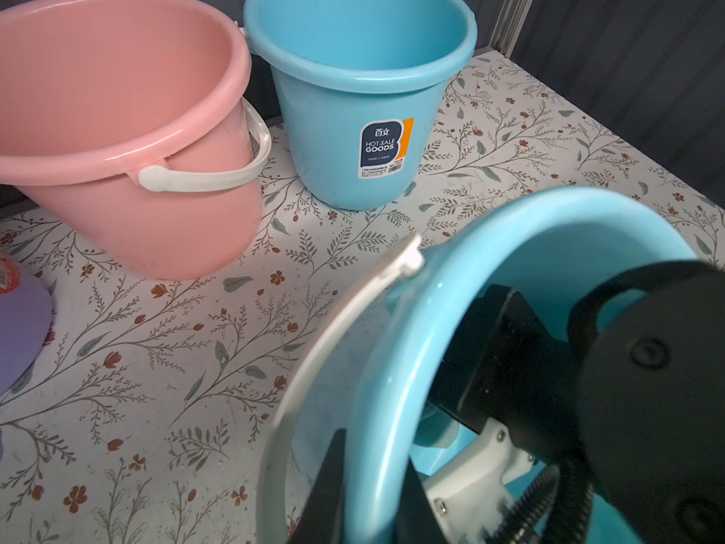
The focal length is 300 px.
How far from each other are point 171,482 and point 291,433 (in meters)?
0.236

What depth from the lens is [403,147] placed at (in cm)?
31.5

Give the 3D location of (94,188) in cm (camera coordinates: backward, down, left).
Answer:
(-19.3, -4.9, 16.9)

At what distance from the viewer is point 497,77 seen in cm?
58.0

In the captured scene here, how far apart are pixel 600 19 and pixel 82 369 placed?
2.854 ft

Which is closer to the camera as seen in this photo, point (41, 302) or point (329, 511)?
point (329, 511)

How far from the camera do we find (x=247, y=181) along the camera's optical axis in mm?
255

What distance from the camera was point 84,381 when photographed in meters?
0.287

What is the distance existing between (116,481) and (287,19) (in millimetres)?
431

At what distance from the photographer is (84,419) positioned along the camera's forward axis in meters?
0.273

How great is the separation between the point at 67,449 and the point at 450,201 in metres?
0.467

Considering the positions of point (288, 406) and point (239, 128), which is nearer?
point (288, 406)

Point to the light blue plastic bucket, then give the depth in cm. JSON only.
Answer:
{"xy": [542, 207], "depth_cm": 8.8}

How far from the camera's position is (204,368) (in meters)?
0.298

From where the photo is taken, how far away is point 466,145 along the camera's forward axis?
480 mm

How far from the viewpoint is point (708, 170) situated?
0.482m

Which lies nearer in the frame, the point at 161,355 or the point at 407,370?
the point at 407,370

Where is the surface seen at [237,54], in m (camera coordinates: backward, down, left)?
(-0.230, -0.153, 0.094)
